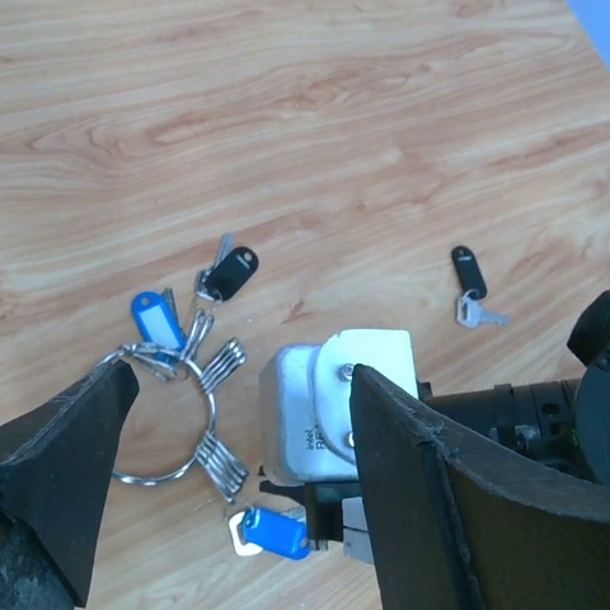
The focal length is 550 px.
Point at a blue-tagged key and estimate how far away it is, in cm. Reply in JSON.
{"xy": [153, 314], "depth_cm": 34.9}
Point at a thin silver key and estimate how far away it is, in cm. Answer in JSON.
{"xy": [470, 314], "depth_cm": 43.5}
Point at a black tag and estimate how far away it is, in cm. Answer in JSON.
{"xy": [239, 266], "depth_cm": 38.0}
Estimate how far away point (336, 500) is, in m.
0.153
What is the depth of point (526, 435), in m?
0.201
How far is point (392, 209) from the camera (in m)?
0.446
